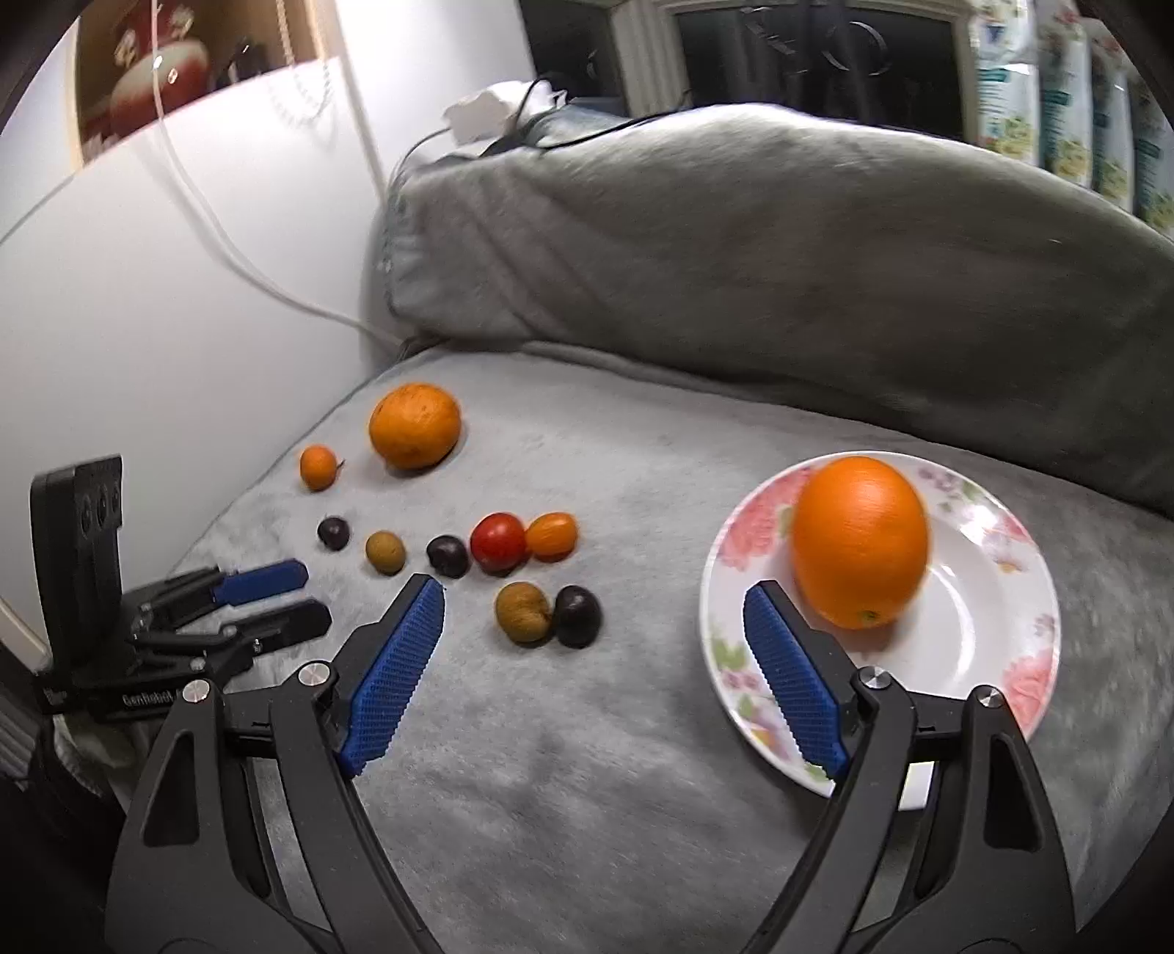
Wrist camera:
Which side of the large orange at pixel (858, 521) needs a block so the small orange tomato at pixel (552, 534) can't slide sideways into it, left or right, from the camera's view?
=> left
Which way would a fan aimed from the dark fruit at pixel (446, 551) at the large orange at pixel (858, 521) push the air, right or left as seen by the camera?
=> right
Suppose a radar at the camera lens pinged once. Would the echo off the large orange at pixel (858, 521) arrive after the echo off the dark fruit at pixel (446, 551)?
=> no
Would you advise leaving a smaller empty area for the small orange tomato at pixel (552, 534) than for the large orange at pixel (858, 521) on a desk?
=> yes
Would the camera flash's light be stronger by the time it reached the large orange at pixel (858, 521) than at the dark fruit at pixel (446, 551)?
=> yes
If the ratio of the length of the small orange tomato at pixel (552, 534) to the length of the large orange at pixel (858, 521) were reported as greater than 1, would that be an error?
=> yes
